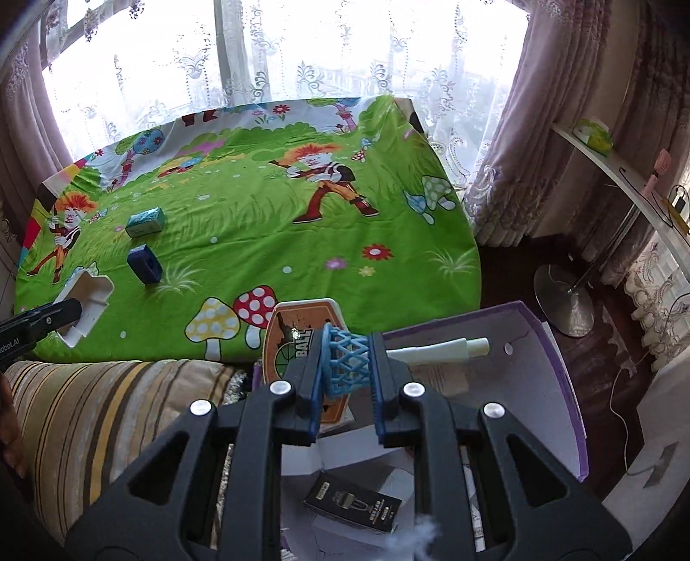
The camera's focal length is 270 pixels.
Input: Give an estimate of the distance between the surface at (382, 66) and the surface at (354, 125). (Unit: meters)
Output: 0.259 meters.
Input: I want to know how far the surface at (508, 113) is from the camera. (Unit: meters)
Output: 0.664 meters.
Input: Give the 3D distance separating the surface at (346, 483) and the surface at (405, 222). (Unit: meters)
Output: 0.315 meters.
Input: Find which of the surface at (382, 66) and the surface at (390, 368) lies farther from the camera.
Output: The surface at (382, 66).
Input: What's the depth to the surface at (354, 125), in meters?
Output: 0.554 meters.
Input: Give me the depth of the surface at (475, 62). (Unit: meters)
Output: 0.589 meters.
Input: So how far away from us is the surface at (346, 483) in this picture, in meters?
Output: 0.186 meters.
